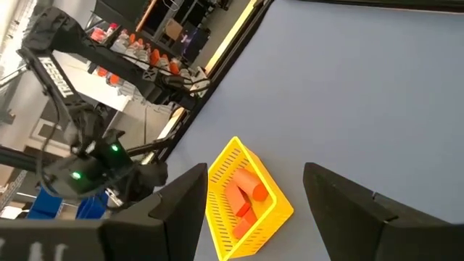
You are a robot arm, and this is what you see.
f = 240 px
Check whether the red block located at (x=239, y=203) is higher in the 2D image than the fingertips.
No.
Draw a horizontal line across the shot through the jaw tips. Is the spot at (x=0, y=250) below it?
Yes.
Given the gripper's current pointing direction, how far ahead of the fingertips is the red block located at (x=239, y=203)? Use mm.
Roughly 204 millimeters.
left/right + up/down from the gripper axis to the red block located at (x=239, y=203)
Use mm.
1 millimeter left and 174 millimeters down.
